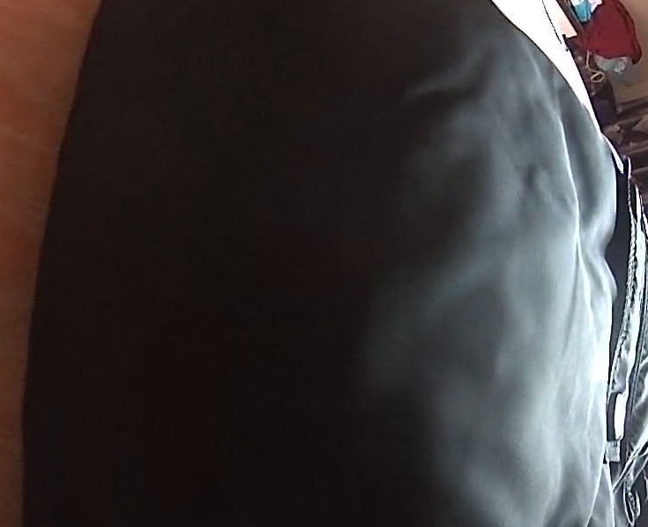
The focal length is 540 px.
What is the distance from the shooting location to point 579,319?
126 mm

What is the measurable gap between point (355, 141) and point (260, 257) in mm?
28

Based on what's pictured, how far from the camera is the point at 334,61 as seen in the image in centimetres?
10.0

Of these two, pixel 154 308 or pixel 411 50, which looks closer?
pixel 154 308

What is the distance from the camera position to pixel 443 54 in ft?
0.359

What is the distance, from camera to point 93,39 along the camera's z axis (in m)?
0.115

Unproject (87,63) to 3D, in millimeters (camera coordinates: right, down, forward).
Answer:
(-52, -49, 111)

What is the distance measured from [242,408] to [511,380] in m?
0.053

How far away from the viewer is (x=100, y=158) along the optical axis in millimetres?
95

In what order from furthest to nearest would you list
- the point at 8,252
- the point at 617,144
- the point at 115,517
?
the point at 617,144 → the point at 8,252 → the point at 115,517

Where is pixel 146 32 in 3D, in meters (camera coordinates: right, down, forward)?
(-0.036, -0.051, 0.105)

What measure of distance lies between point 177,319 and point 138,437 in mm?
20

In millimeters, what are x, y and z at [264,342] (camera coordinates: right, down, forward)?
(-9, 12, 84)

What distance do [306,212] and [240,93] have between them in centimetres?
2.7

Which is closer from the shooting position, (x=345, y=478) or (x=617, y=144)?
(x=345, y=478)

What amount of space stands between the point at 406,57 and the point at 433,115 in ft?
0.045

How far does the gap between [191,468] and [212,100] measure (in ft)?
0.213

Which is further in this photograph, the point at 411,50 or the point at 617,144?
the point at 617,144

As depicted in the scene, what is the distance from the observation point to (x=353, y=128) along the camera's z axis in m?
0.096

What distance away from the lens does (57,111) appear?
0.399 ft

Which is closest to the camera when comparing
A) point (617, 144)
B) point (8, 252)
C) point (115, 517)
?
point (115, 517)

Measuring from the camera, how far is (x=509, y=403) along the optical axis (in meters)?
0.098

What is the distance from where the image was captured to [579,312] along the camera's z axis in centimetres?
12.6
